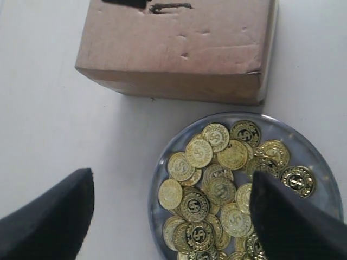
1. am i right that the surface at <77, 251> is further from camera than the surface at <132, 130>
No
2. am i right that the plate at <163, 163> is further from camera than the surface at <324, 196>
Yes
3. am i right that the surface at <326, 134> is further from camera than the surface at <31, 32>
No
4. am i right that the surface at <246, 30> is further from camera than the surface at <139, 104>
No
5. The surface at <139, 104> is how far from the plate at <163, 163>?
0.094 metres
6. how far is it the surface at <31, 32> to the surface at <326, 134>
0.508 metres
